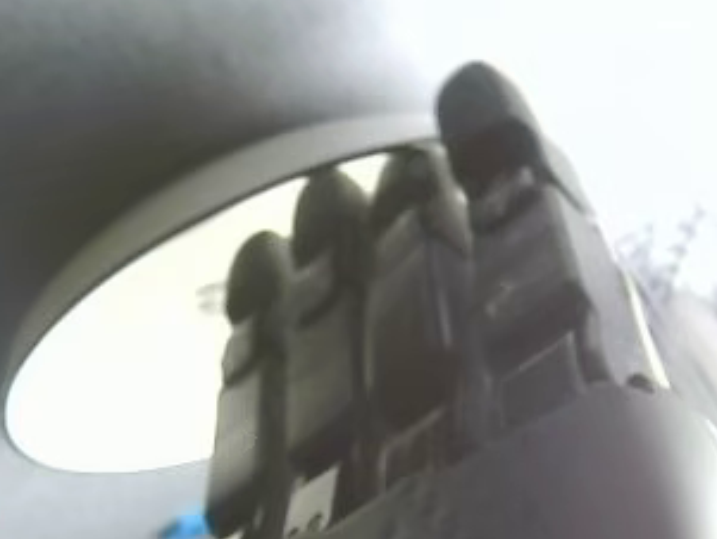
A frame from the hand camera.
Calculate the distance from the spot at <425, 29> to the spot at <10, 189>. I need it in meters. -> Around 0.105 meters, point to point.
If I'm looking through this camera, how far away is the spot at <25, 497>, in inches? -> Around 13.8 inches.
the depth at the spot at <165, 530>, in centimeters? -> Maybe 52.9 centimeters.
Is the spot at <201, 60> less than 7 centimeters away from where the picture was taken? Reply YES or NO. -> NO
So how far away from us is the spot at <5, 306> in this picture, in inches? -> The depth is 8.4 inches.
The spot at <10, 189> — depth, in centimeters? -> Roughly 17.7 centimeters from the viewpoint.
